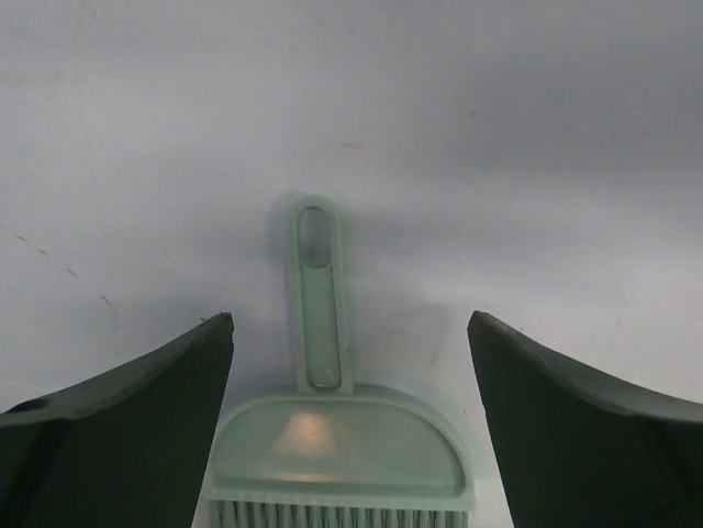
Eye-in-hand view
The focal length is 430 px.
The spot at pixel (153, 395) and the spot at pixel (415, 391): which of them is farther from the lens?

The spot at pixel (415, 391).

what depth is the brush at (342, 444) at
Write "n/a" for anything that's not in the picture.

18.6 cm.

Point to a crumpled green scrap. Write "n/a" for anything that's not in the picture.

n/a

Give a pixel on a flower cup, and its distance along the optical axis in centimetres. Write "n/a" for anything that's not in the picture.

n/a

